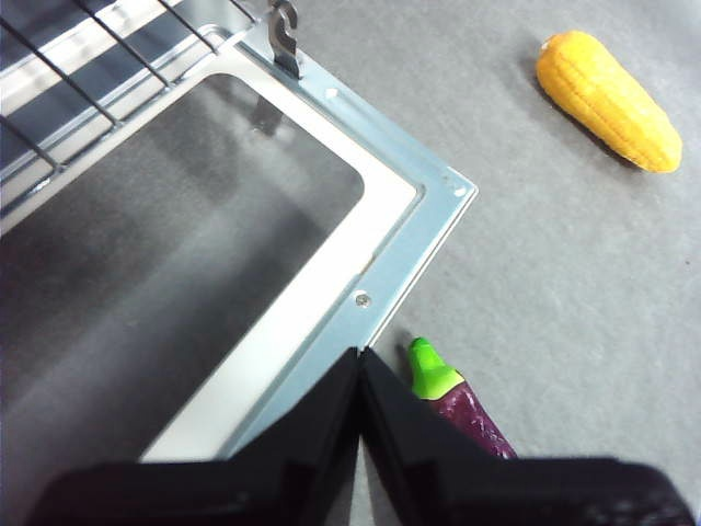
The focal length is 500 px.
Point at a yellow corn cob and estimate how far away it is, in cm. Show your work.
Position in the image: (583, 77)
Edge pixels: (547, 40), (670, 171)
Size in the image = sqrt((670 - 547)^2 + (171 - 40)^2) = 180 px
Real size ≈ 13.6 cm
Distance from the camera = focal length * real size / size in the image = 500 * 13.6 / 180 = 37.8 cm
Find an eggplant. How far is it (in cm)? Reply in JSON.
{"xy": [441, 386], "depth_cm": 25.5}
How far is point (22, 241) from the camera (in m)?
0.218
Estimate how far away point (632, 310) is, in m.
0.345
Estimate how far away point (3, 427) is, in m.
0.198
